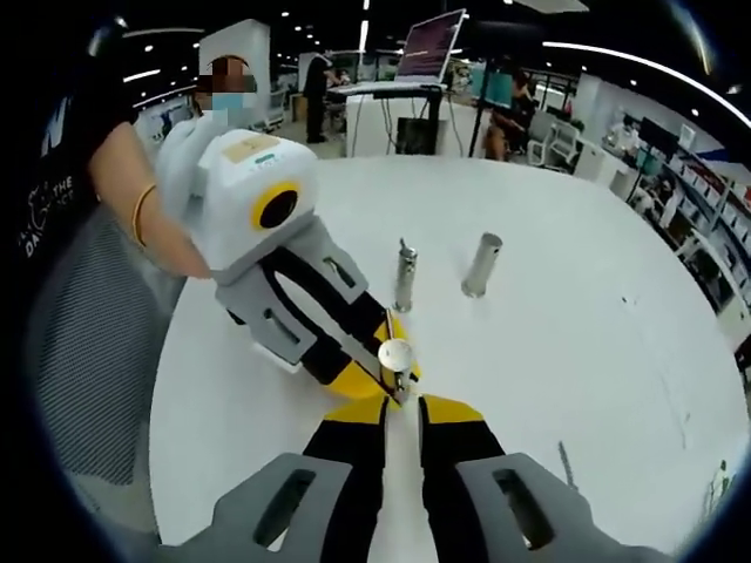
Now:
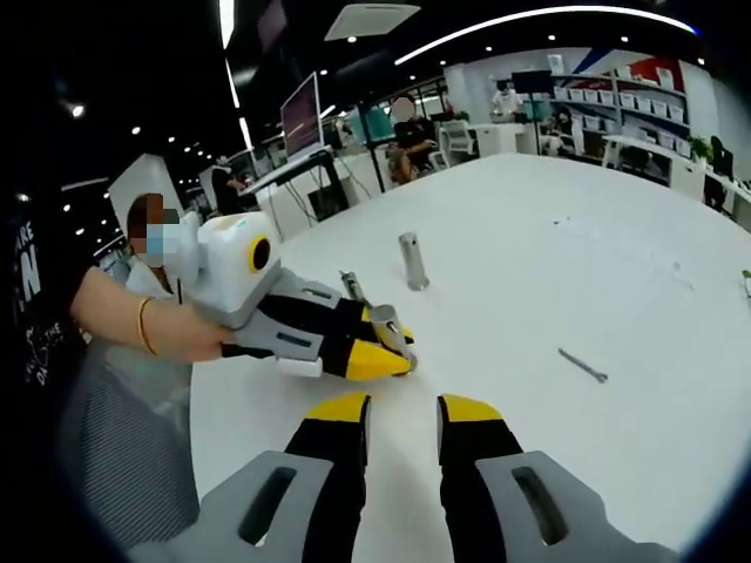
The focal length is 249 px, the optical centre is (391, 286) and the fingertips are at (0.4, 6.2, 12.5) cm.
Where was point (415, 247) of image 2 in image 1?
[494, 254]
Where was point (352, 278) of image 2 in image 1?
[412, 259]
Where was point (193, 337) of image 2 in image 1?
[181, 258]
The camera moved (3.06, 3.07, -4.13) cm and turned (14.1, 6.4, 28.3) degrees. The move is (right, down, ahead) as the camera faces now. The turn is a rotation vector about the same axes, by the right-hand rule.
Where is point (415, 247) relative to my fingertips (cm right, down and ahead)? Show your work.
Same point in image 1: (494, 254)
Lens distortion: too large to triangulate
Depth ≈ 25.8 cm
Right of the camera = (x − centre x) × depth ÷ focal length = (415 − 391) × 25.8 ÷ 249 = 2.5 cm
Down from the camera = (y − centre y) × depth ÷ focal length = (247 − 286) × 25.8 ÷ 249 = -4.0 cm
Offset = (right, down, depth) − fingertips = (2.5, -4.0, 25.8) − (0.4, 6.2, 12.5) = (2.1, -10.2, 13.3) cm
Is that point where the fingertips would close? no
